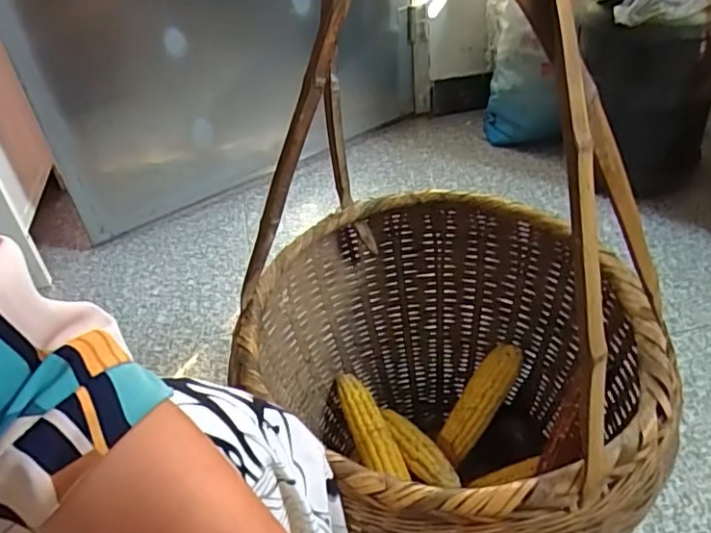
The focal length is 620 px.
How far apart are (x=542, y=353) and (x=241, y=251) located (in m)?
0.592

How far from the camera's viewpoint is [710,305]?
0.951 meters

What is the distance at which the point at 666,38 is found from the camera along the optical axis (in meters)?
1.007

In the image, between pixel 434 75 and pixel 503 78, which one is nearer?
pixel 503 78

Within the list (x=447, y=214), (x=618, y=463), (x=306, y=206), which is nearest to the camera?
(x=618, y=463)

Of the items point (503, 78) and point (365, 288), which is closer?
point (365, 288)

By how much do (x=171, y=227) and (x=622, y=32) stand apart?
2.897ft

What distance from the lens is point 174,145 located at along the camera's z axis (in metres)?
1.314

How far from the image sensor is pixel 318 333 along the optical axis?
29.90 inches

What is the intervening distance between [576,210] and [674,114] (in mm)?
870

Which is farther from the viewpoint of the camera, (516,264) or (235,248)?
(235,248)

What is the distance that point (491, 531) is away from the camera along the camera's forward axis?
16.40 inches

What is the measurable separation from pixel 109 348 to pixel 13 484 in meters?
0.064

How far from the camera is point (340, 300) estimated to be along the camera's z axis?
2.527ft

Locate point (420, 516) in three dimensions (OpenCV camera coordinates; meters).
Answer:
(0.044, 0.169, 0.418)

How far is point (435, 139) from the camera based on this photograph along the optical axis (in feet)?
4.709

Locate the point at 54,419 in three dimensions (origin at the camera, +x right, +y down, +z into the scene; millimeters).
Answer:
(-122, 62, 249)

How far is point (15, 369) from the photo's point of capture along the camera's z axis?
0.246m

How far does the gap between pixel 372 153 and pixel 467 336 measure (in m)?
0.675

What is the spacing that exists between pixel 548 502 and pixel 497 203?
358 millimetres

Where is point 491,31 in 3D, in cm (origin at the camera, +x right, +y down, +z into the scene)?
(29.9, -52.0, 135.7)

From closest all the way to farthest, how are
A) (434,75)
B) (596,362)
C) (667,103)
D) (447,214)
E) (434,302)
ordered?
(596,362) → (447,214) → (434,302) → (667,103) → (434,75)

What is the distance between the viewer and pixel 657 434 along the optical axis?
445 millimetres
